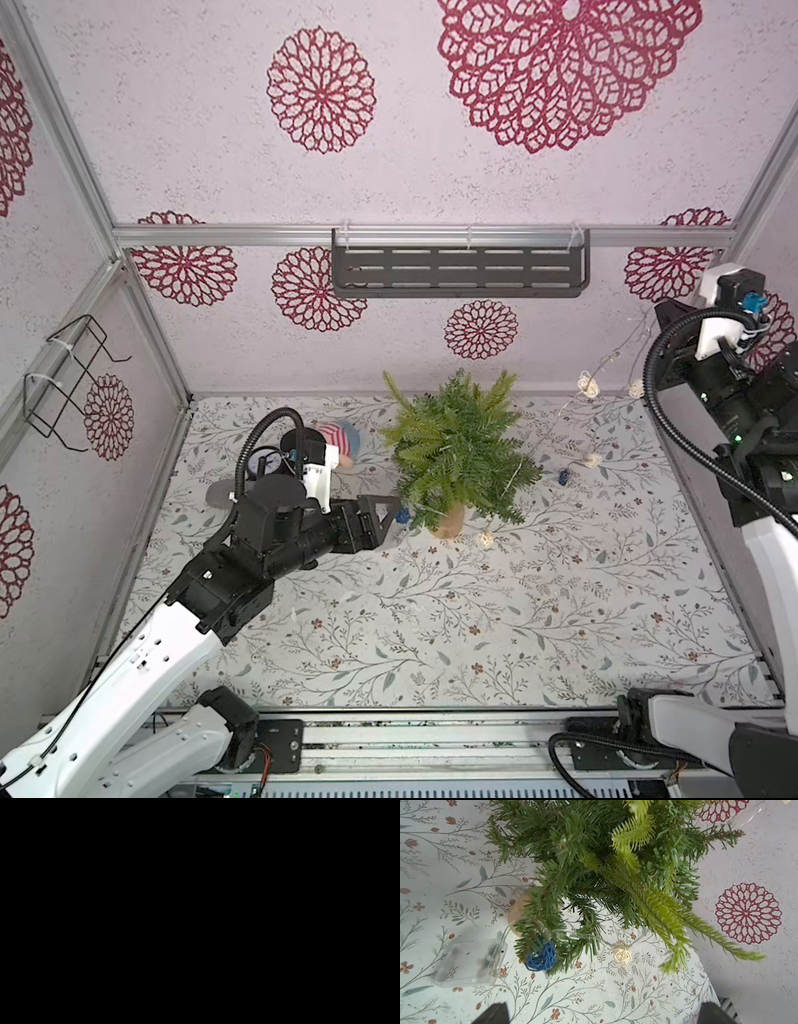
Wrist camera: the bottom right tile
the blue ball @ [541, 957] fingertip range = 4.6 inches
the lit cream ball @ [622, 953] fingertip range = 15.2 inches
